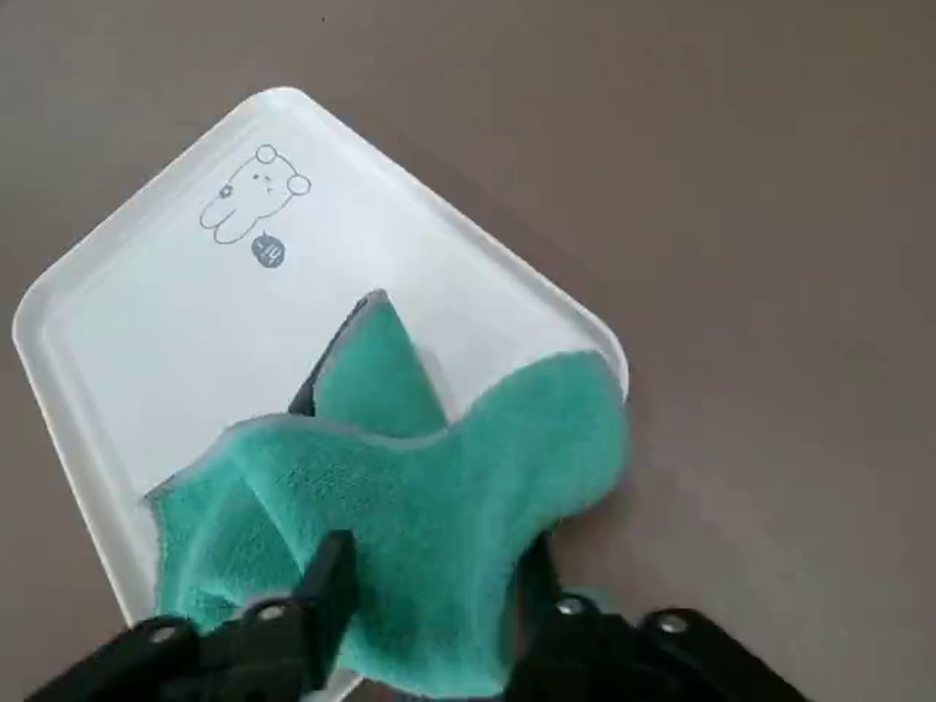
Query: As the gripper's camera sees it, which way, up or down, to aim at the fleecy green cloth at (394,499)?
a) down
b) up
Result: b
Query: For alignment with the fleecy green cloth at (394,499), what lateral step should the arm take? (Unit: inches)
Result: Left: 0.5 in.
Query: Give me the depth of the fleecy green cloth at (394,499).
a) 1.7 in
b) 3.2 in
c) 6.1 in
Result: c
